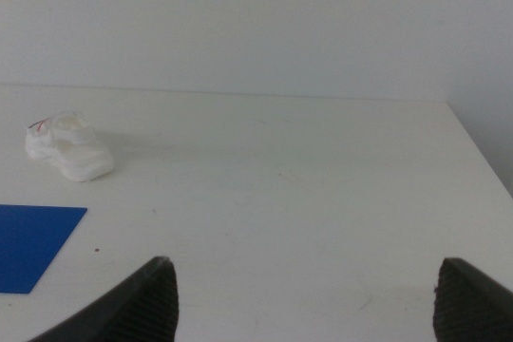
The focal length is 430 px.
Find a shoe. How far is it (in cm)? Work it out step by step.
Pixel: (69, 151)
Opposite edges: (52, 165), (92, 129)
Size in pixels = √((92 − 52)² + (165 − 129)²) = 54 px
Real size ≈ 5.2 cm
Distance = focal length × real size / size in pixels = 430 × 5.2 / 54 = 41.4 cm
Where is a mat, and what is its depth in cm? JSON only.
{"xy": [25, 248], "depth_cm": 34.3}
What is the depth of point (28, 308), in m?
0.296
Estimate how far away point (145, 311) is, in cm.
9.3
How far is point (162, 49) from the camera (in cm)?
61.0
